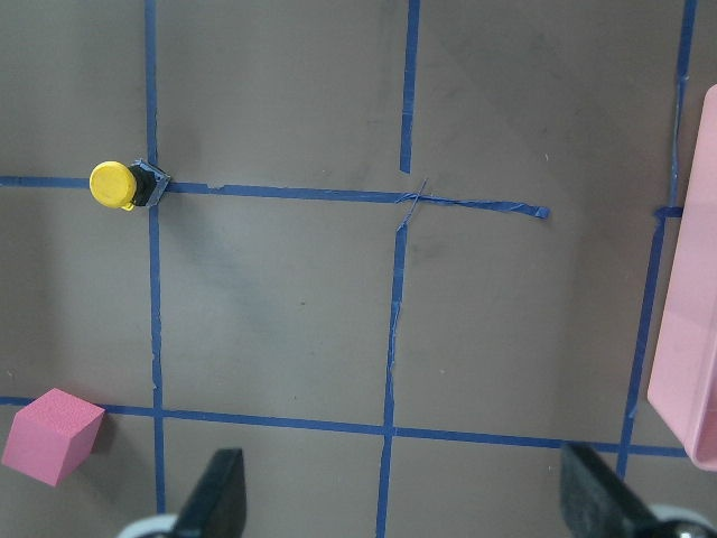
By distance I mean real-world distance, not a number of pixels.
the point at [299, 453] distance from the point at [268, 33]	41.4 cm
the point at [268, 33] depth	47.0 cm
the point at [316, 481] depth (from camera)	55.0 cm
